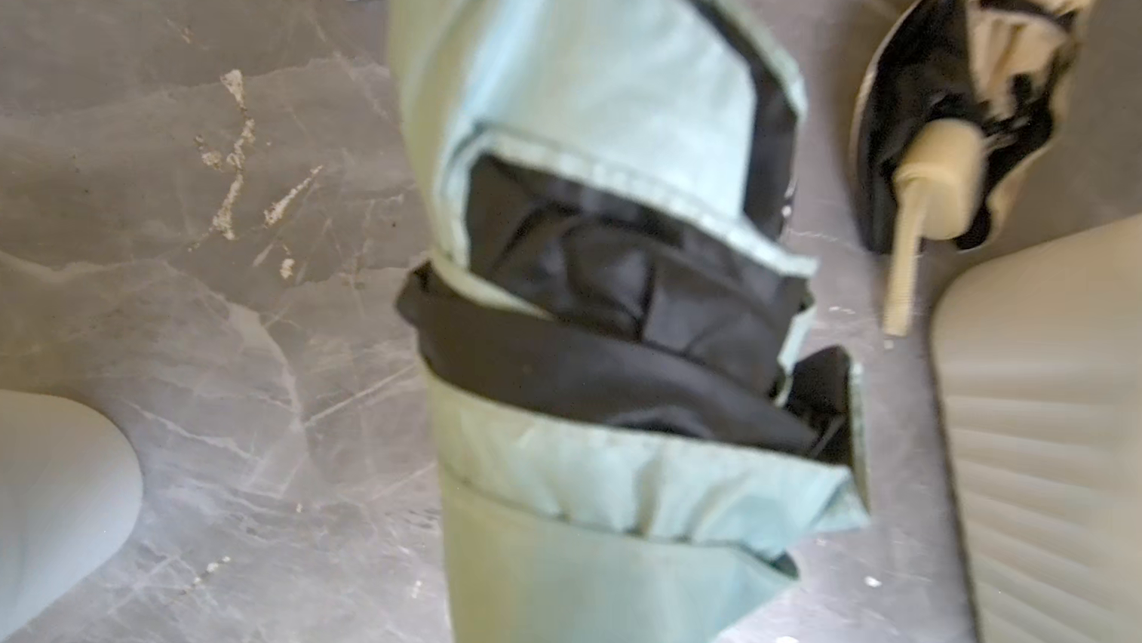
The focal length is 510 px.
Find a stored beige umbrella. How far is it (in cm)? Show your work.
Pixel: (967, 80)
Edges: (871, 62), (1034, 159)
Size in pixels = √((1034 − 871)² + (159 − 62)²) = 190 px
Physical size ≈ 7.7 cm
Depth = focal length × physical size ÷ size in pixels = 510 × 7.7 ÷ 190 = 20.7 cm
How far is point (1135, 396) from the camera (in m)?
0.180
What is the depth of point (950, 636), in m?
0.270
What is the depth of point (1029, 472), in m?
0.223
